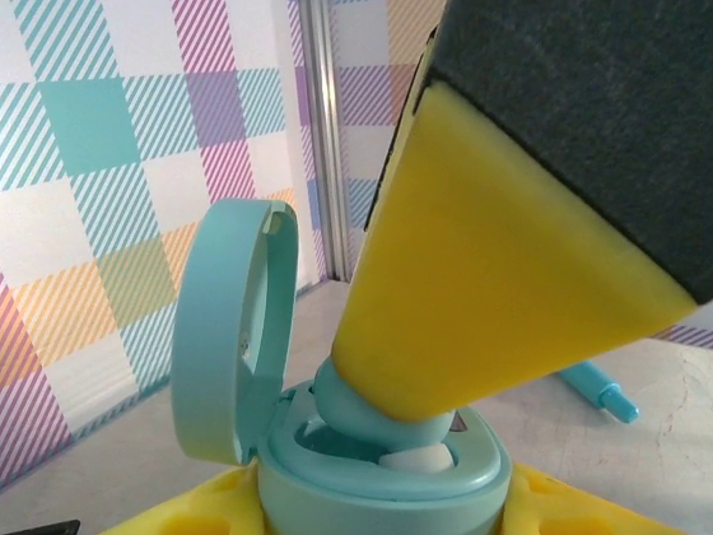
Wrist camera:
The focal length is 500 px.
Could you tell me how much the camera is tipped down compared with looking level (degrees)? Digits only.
21

